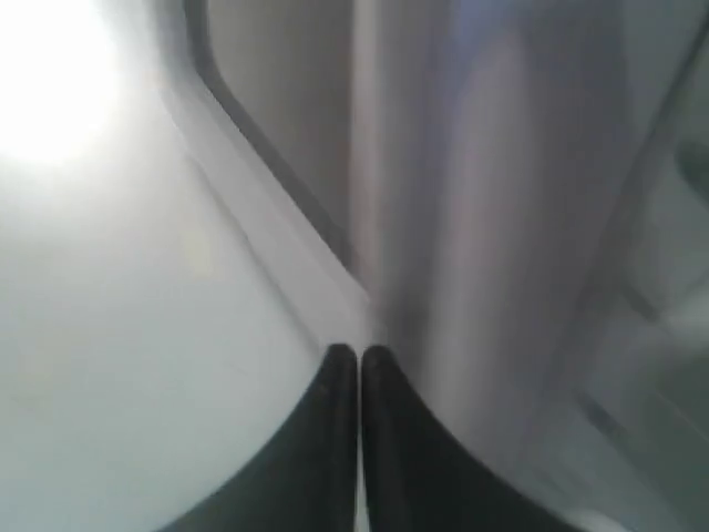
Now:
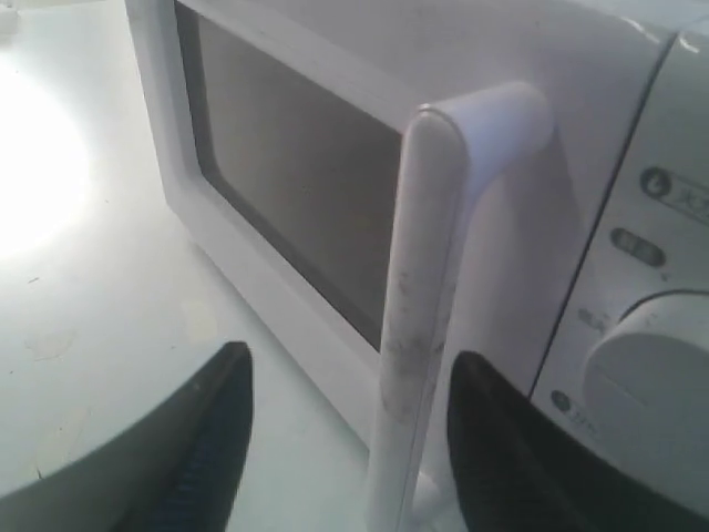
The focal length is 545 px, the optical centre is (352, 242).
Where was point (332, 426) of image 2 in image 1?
hidden
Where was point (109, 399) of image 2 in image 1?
[121, 334]
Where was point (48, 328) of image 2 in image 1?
[75, 245]
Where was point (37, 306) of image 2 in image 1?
[69, 219]
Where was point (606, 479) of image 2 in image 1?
on the gripper
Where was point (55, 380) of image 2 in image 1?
[71, 302]
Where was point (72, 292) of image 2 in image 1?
[108, 211]
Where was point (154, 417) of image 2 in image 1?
on the gripper
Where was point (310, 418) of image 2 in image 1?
hidden
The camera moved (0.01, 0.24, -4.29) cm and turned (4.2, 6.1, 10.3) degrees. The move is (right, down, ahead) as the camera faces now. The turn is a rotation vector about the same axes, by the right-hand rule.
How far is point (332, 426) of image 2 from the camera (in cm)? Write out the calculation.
Match in image 1: hidden, so can't triangulate
Depth ~ 29.5 cm
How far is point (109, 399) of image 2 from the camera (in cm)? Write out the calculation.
Match in image 1: (121, 334)
Lens distortion: small
With the camera's turn undone = (121, 334) rotated by (-4.2, -6.1, -10.3) degrees = (70, 430)
Disparity in x = 70 - 109 = -39 px
Pixels from centre = 70 - 352 = -282 px
Depth = (focal length * move right - pixels from centre * move ahead) / disparity = (545 * 0.01 - (-282) * (-4.29)) / (-39) = (5.45 - 1209.78) / (-39) = -1204.33 / (-39) = 30.9 cm
